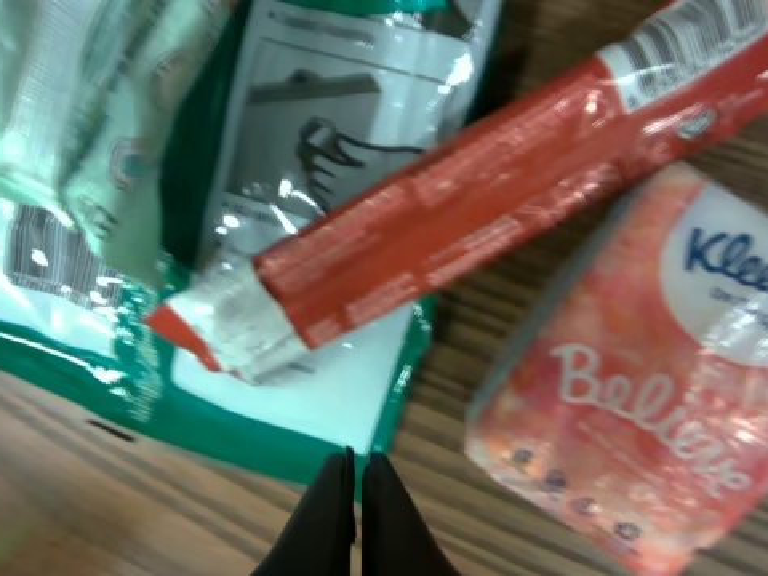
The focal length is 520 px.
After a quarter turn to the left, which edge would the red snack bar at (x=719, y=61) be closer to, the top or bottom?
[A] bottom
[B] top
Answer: [B]
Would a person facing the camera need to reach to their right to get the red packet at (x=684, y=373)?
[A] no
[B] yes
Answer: [A]
